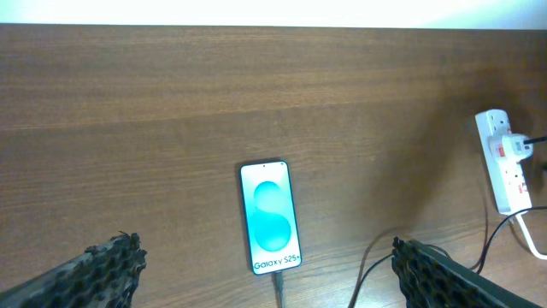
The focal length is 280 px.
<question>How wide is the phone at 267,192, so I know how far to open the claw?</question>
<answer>about 7.3 cm</answer>
